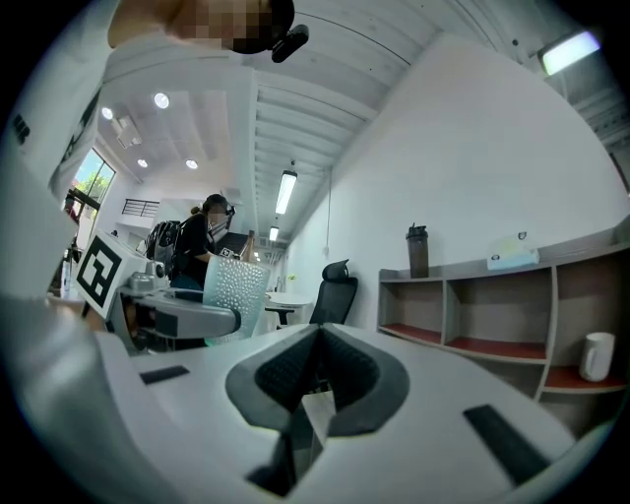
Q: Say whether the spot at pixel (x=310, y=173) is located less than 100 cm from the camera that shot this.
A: no
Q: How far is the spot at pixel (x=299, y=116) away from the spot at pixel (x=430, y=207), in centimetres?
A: 158.7 cm
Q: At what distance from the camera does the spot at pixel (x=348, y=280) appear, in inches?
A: 39.4 in
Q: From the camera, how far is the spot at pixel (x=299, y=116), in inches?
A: 50.2 in
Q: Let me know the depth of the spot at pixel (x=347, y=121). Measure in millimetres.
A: 1283 mm
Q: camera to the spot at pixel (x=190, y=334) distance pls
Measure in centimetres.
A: 9.4 cm
